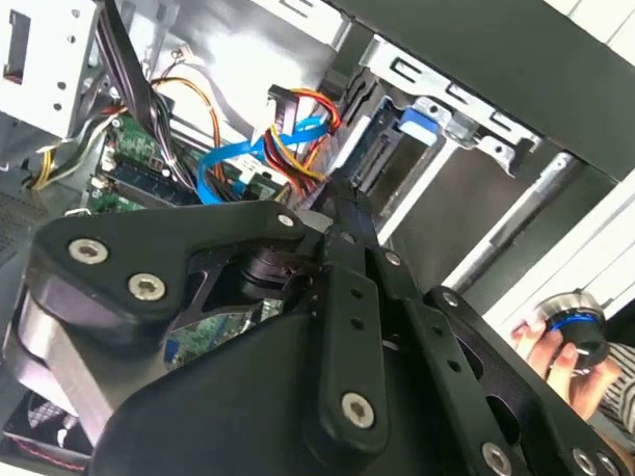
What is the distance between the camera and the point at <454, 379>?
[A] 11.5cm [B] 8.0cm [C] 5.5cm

[B]

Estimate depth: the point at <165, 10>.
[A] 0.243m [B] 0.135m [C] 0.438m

[A]

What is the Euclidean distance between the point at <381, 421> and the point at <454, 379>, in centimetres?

2.3cm

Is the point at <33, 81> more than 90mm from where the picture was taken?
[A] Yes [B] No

[A]

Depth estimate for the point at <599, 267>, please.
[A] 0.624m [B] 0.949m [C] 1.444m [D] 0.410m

[D]

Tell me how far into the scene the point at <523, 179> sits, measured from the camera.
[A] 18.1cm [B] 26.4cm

[A]

